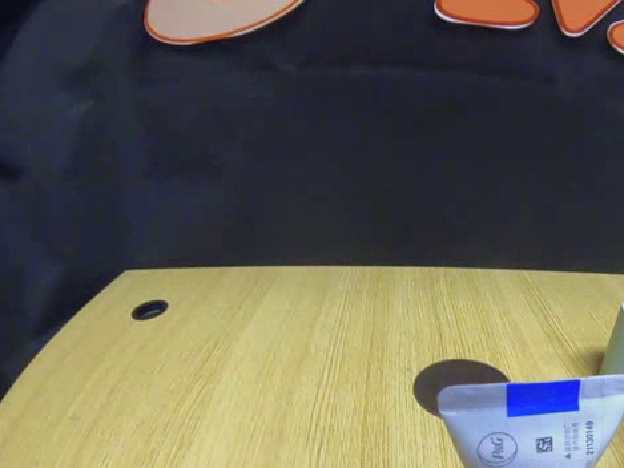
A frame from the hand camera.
The estimated depth of pixel (218, 337) from the camera is fifty-seven centimetres.
The estimated depth of pixel (280, 96) from the camera is sixty centimetres.
The estimated depth of pixel (522, 333) from the camera is forty-nine centimetres.
The estimated depth of pixel (487, 448) from the camera is seven centimetres.
The estimated depth of pixel (330, 253) from the camera is seventy centimetres.
The estimated depth of pixel (503, 318) from the camera is fifty-two centimetres.
The distance between the lens and pixel (224, 241) is seventy-three centimetres.
The direct distance between pixel (487, 448) and pixel (218, 337) works out to fifty-three centimetres.
